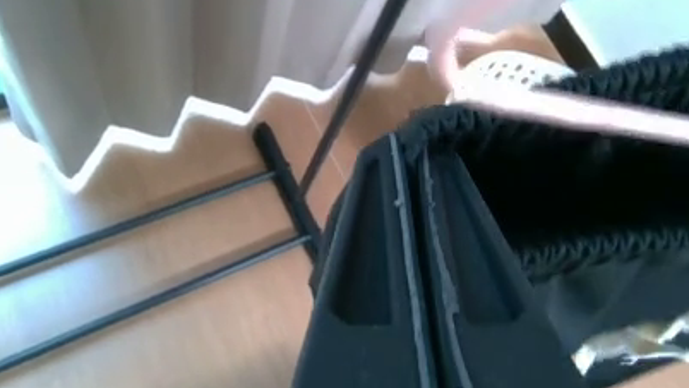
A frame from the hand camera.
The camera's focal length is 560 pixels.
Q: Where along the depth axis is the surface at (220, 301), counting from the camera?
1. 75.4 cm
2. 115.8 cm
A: 2
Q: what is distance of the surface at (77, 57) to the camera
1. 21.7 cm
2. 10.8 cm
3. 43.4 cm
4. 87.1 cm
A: 4
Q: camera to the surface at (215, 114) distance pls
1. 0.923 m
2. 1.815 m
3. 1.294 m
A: 3
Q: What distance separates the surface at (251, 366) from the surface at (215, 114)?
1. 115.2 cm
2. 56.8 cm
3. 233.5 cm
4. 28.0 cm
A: 2
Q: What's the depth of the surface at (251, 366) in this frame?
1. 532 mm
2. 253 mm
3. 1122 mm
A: 3
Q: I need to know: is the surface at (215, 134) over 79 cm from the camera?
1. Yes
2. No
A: 1
